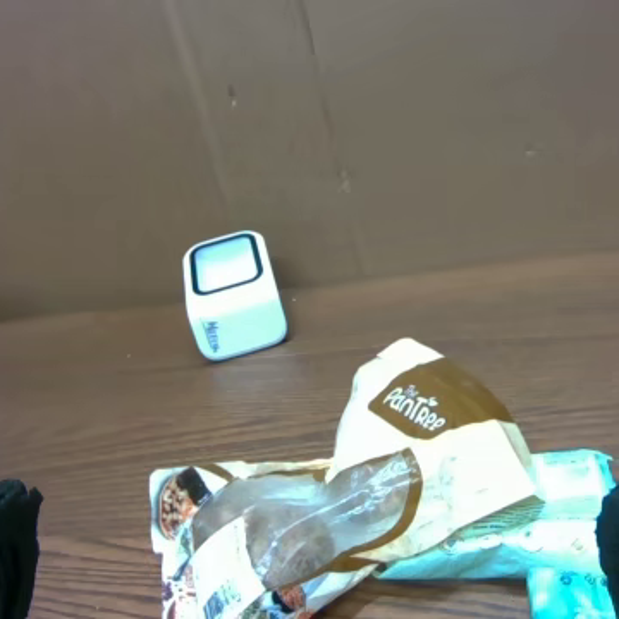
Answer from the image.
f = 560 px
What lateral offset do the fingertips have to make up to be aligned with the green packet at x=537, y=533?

right 97 mm

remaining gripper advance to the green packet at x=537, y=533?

about 125 mm

